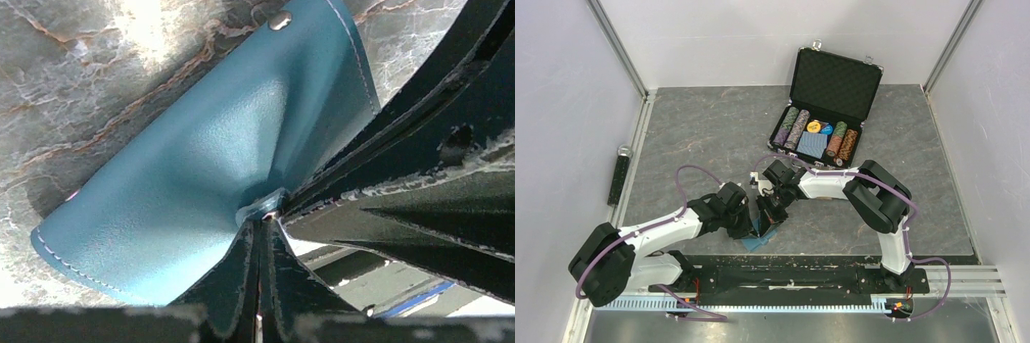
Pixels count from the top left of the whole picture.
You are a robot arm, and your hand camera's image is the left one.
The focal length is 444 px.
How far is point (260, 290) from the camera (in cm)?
9.1
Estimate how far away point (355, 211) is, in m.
0.126
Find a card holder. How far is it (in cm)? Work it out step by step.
Position in the image: (172, 193)
Edges: (85, 284), (359, 35)
Size in the image = √((359 − 85)² + (284 − 35)²) = 370 px
Real size ≈ 10.4 cm
Distance from the camera = focal length × real size / size in the image = 444 × 10.4 / 370 = 12.5 cm
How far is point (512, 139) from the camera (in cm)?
7.0
